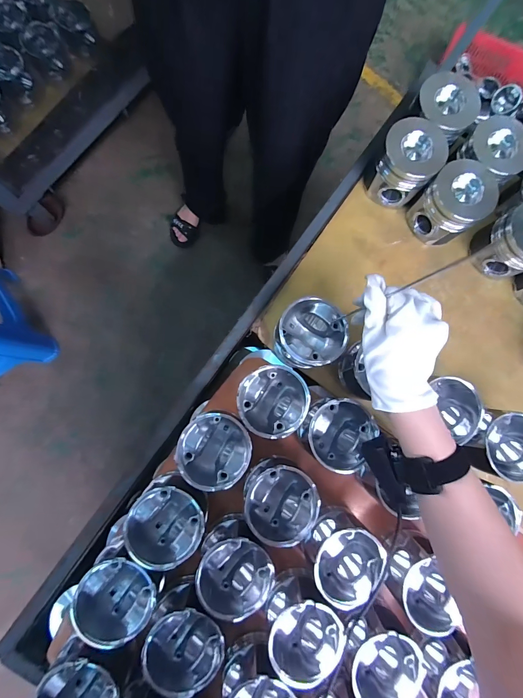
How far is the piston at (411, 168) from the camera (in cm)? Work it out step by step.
Edges: (428, 120), (385, 206)
Real size ≈ 15.0 cm
Size in pixels = √((428 − 385)² + (206 − 120)²) = 96 px
Focal length ≈ 320 px
Distance from the camera = focal length × real size / size in pixels = 320 × 15.0 / 96 = 50.0 cm
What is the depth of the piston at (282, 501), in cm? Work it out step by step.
Edges: (282, 464), (282, 547)
Real size ≈ 11.5 cm
Size in pixels = 547 − 464 = 83 px
Distance from the camera = focal length × real size / size in pixels = 320 × 11.5 / 83 = 44.3 cm
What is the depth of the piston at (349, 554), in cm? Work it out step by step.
Edges: (344, 510), (344, 612)
Real size ≈ 13.8 cm
Size in pixels = 612 − 510 = 102 px
Distance from the camera = focal length × real size / size in pixels = 320 × 13.8 / 102 = 43.3 cm
